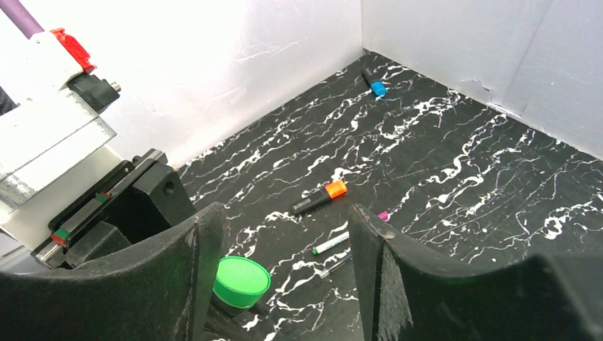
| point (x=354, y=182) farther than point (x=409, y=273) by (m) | 0.51 |
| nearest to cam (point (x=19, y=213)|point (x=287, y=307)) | point (x=19, y=213) |
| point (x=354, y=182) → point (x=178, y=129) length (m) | 0.39 |
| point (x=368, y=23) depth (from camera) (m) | 0.80 |
